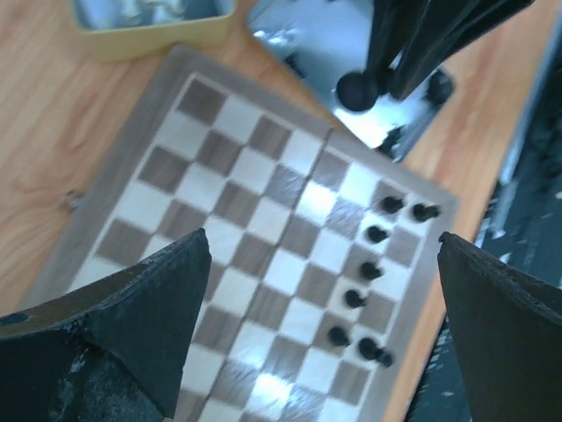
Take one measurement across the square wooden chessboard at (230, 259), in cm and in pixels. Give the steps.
Physical size ≈ 28.6 cm
Opposite edges: (93, 183), (403, 355)
Apparent size = √((403 - 93)² + (355 - 183)²) = 355 px
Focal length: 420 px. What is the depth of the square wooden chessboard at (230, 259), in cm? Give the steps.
Distance from the camera = focal length × physical size / apparent size = 420 × 28.6 / 355 = 33.8 cm
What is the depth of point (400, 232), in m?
0.377
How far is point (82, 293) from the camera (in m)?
0.091
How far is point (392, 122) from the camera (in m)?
0.414
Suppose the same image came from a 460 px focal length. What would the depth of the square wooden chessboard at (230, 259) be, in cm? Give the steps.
Distance from the camera = focal length × physical size / apparent size = 460 × 28.6 / 355 = 37.1 cm
